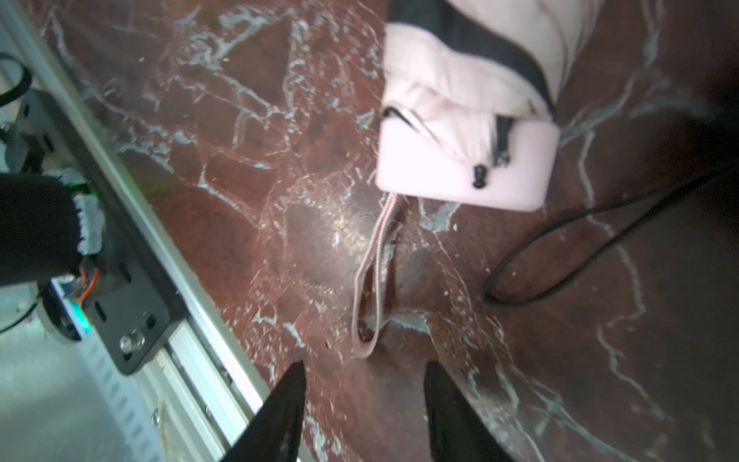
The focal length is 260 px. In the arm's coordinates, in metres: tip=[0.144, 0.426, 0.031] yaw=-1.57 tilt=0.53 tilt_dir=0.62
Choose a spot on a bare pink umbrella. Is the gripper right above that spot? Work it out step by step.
Bare pink umbrella: pixel (465, 160)
Spot straight below the gripper: (382, 344)
Offset right in the picture ≈ 0.033 m
Offset up in the picture ≈ 0.069 m
Picture right, in the arm's axes = (cos(yaw), sin(yaw)) = (cos(-1.57), sin(-1.57)) = (0.001, -1.000)
Picture up, in the arm's axes = (-sin(yaw), cos(yaw)) = (1.000, 0.001)
Move = offset right * picture right + offset up * picture up = 0.033 * (0.001, -1.000) + 0.069 * (1.000, 0.001) = (0.069, -0.033) m
Goal = tip + move = (0.144, 0.426) + (0.069, -0.033) = (0.213, 0.393) m
Length of the move = sqrt(0.069^2 + (-0.033)^2) = 0.076 m
Lined up (within 0.02 m)? 0.076 >= 0.02, so no
